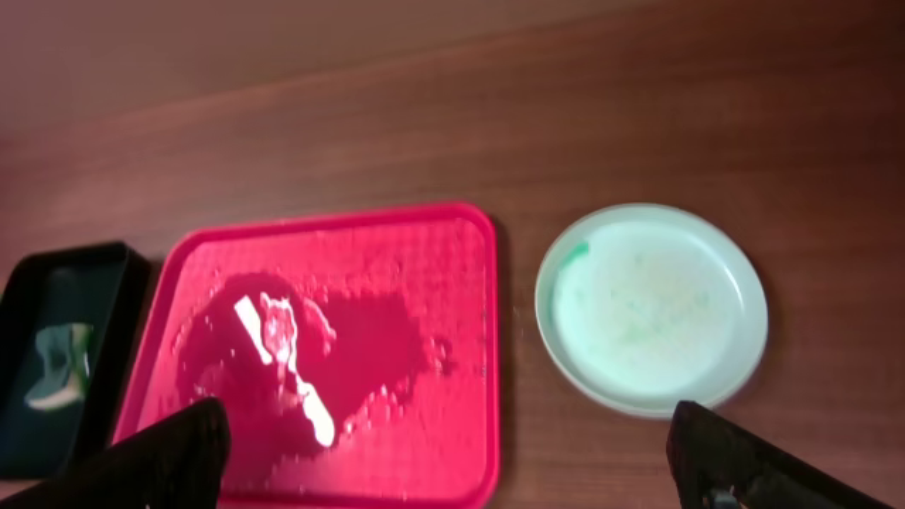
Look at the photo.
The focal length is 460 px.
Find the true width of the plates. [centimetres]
The plates is roughly 19.1 cm across.
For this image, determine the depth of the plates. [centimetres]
Measured from the camera, the plates is 41.1 cm away.
